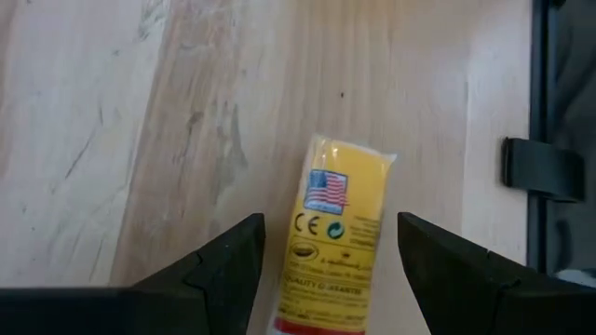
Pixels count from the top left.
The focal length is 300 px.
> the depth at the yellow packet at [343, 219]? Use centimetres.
10.1 centimetres
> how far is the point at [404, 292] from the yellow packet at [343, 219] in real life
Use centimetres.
6.9 centimetres
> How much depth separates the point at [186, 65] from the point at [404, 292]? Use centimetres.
2.3 centimetres
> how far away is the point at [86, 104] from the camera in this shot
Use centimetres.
10.8 centimetres
